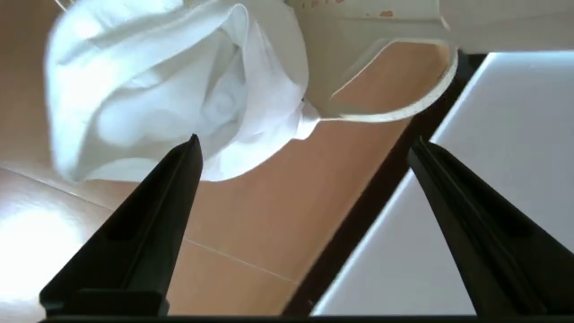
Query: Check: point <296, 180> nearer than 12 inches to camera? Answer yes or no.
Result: no
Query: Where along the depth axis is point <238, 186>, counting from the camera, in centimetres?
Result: Maybe 62.8 centimetres.
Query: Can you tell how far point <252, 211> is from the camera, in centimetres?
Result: That's 66.0 centimetres.
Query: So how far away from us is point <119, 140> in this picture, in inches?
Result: The depth is 9.8 inches.
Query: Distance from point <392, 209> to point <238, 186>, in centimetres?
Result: That's roughly 39.2 centimetres.
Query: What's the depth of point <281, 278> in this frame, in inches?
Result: Approximately 29.4 inches.
